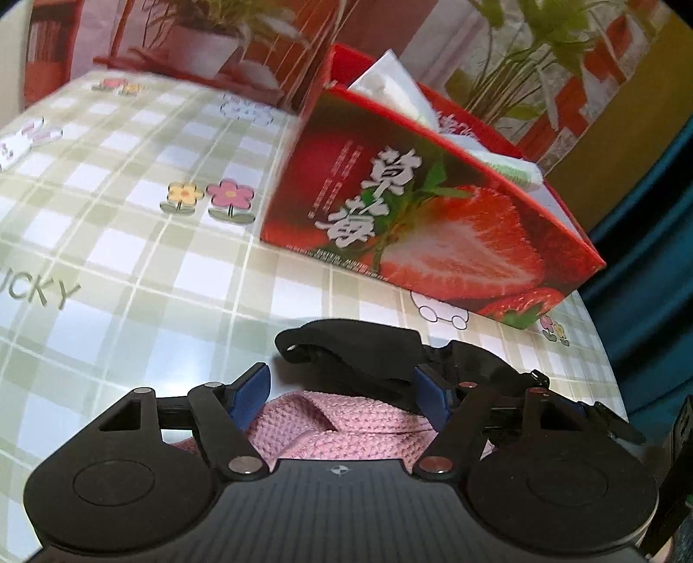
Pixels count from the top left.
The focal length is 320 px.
Length of the straight line joining the spot at pixel column 342, row 179 and the black strap at pixel column 360, row 347? Use a full sentence.

The spot at pixel column 342, row 179 and the black strap at pixel column 360, row 347 sit about 0.101 meters from each other.

Length of the straight line joining the spot at pixel column 589, row 169 and the spot at pixel column 231, row 47? Use a full sentence.

The spot at pixel column 589, row 169 and the spot at pixel column 231, row 47 sit about 0.744 meters from each other.

Length of the straight line joining the spot at pixel column 124, row 287 and the spot at pixel column 489, row 236? Use a full sentence.

The spot at pixel column 124, row 287 and the spot at pixel column 489, row 236 sit about 0.246 meters from each other.

Length of the straight line joining the spot at pixel column 320, row 127 and the spot at pixel column 406, row 48? Use a full sentence.

The spot at pixel column 320, row 127 and the spot at pixel column 406, row 48 sit about 0.391 meters from each other.

